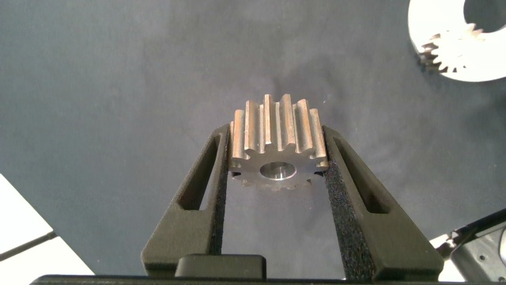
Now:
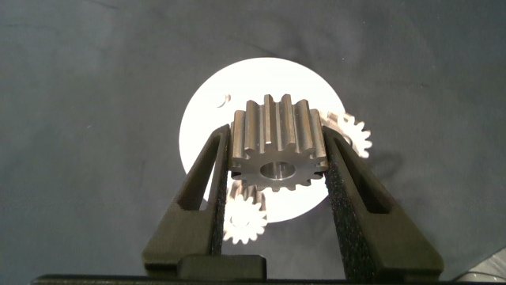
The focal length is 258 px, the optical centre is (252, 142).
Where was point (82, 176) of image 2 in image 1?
[270, 26]
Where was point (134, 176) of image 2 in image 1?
[314, 31]
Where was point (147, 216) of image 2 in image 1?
[314, 72]
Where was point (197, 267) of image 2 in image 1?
on the gripper
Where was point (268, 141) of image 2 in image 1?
moved
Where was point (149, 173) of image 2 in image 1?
[328, 31]
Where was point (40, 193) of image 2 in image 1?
[230, 39]
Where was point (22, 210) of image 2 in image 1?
[210, 53]
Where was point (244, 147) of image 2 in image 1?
moved
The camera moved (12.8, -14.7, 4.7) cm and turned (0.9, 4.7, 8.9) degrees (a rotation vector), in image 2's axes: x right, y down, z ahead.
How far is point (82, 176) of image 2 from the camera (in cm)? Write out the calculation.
In image 1: (270, 26)
Lens distortion: small
Without the rotation = (270, 26) rotated by (-0.9, -4.7, -8.9) degrees = (231, 31)
Shift in x = 231 - 82 = 149 px
Pixels from centre = 231 - 252 = -21 px
Depth = (focal length * move right - pixels from centre * move ahead) / shift = (258 * 12.8 - (-21) * 4.7) / 149 = (3302.4 - (-98.7)) / 149 = 3401.1 / 149 = 22.8 cm
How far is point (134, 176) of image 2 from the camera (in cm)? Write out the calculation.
In image 1: (314, 31)
Lens distortion: small
Without the rotation = (314, 31) rotated by (-0.9, -4.7, -8.9) degrees = (275, 31)
Shift in y = 31 - 176 = -145 px
Pixels from centre = 31 - 142 = -111 px
Depth = (focal length * move down - pixels from centre * move ahead) / shift = (258 * (-14.7) - (-111) * 4.7) / (-145) = (-3792.6 - (-521.7)) / (-145) = -3270.9 / (-145) = 22.6 cm
